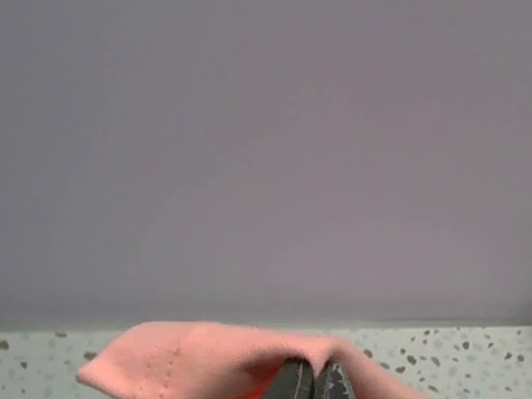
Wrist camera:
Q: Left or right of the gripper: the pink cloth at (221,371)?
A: left
